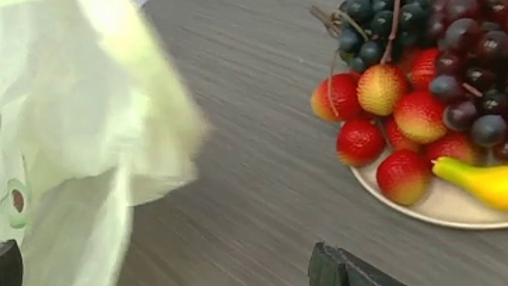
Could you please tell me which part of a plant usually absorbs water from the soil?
The roots.
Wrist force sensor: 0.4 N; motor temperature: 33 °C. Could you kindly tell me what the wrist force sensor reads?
The wrist force sensor reads 0.4 N.
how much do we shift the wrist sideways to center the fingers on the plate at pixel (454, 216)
That's 7.9 inches to the right.
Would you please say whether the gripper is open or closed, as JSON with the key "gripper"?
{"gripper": "open"}
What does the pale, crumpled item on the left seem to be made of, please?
It seems to be made of thin, flexible plastic.
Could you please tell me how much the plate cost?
Sorry, the photo can't show that.
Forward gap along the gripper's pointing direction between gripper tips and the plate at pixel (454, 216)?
6.2 inches more.
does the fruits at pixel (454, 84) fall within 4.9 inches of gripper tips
no
